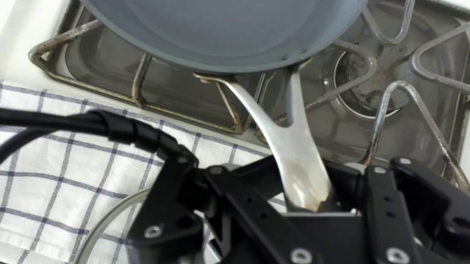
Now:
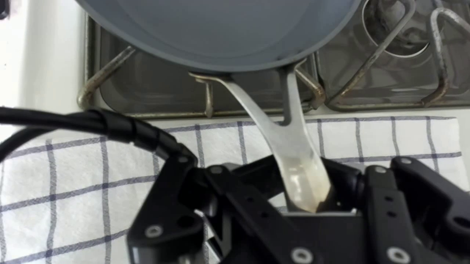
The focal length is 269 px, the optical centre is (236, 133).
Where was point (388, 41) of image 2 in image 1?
[327, 96]
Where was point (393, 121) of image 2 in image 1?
hidden
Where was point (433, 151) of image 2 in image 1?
hidden
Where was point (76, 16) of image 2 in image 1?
out of view
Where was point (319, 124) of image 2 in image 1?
[234, 148]
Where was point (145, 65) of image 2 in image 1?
[111, 43]
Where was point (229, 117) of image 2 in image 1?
[159, 113]
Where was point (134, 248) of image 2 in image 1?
on the gripper
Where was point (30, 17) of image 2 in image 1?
out of view
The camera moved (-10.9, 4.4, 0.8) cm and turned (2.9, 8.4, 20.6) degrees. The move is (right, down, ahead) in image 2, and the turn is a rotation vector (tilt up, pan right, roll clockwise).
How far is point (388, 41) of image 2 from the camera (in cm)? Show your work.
Match in image 1: (327, 96)
Lens distortion: small
Without the rotation = (327, 96) rotated by (-2.9, -8.4, -20.6) degrees = (270, 89)
Shift in x = 270 − 388 = -118 px
Pixels from centre = 270 − 236 = 34 px
Depth = (focal length × move right − pixels from centre × move ahead) / shift = (269 × (-10.9) − 34 × 0.8) / (-118) = (-2932.1 − 27.2) / (-118) = -2959.3 / (-118) = 25.1 cm
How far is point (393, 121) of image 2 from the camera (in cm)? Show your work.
Match in image 1: hidden, so can't triangulate
Depth ≈ 26.4 cm
